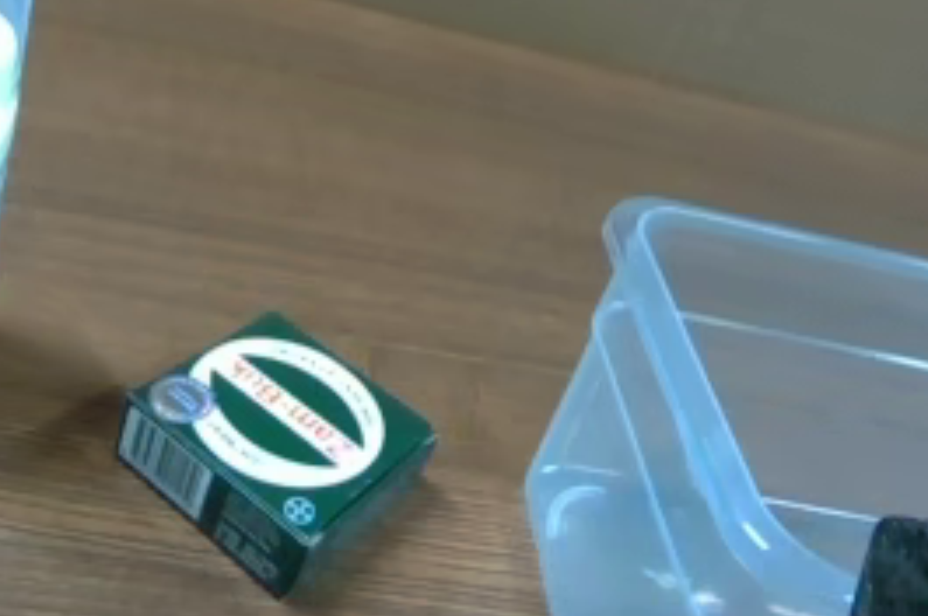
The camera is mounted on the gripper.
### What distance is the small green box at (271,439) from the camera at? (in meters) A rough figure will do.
Depth: 0.30 meters.

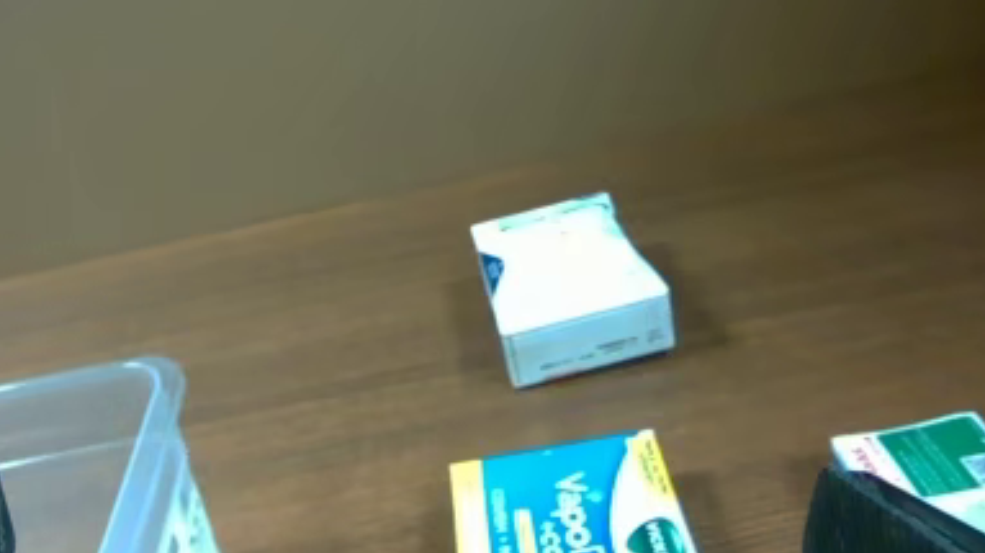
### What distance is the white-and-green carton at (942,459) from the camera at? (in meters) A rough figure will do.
Depth: 0.28 meters.

